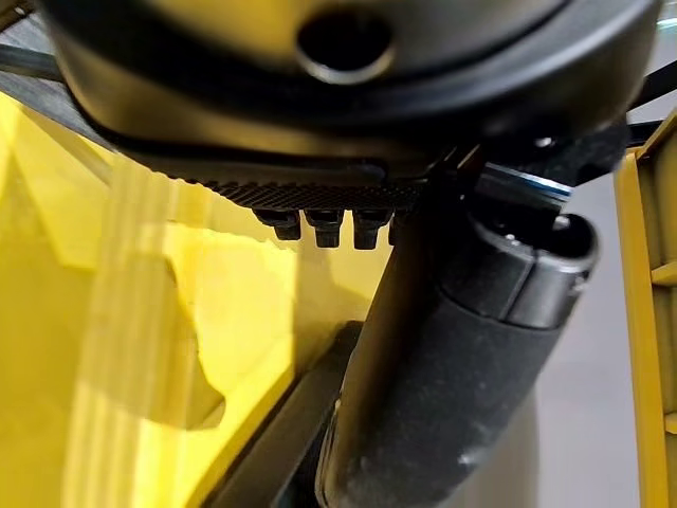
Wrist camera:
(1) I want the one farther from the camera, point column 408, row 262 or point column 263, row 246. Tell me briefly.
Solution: Looks like point column 263, row 246.
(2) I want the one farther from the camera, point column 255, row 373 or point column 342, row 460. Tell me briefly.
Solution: Looks like point column 255, row 373.
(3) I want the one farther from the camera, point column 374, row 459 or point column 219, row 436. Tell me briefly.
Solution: Looks like point column 219, row 436.
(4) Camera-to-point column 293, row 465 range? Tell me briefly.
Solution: Maybe 17.0 centimetres.
